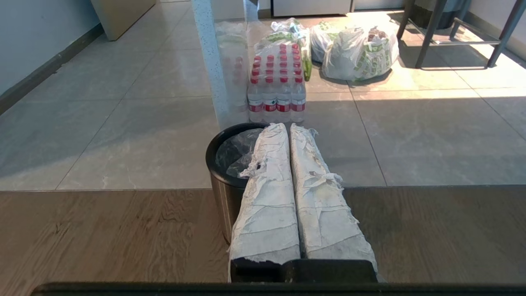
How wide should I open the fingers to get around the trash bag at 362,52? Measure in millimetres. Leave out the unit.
268
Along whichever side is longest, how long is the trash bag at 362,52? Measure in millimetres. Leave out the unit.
382
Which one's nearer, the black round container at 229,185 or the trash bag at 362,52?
black round container
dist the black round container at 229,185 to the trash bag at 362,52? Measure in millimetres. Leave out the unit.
1125
